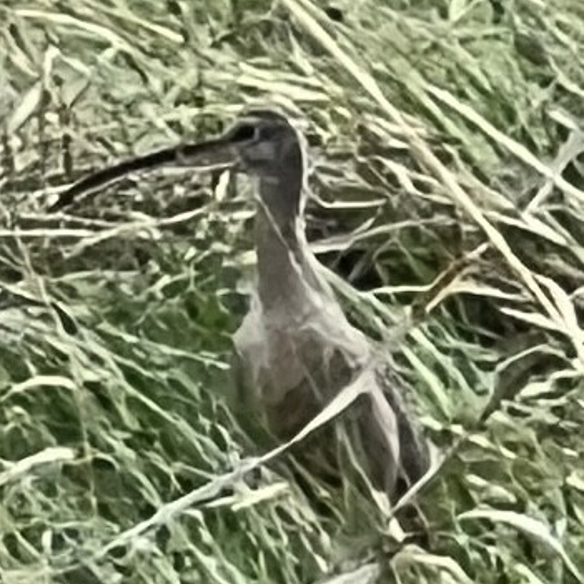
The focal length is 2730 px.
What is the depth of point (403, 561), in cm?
180.6
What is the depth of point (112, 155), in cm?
187.2
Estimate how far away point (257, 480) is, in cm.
182.3
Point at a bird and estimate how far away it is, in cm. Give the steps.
Position in the image: (296, 318)
Endpoints: (213, 138), (393, 504)
Apparent size = √((393 - 213)² + (504 - 138)²) = 408 px
Real size ≈ 27.0 cm
Depth = focal length · real size / apparent size = 2730 · 27.0 / 408 = 180.7 cm
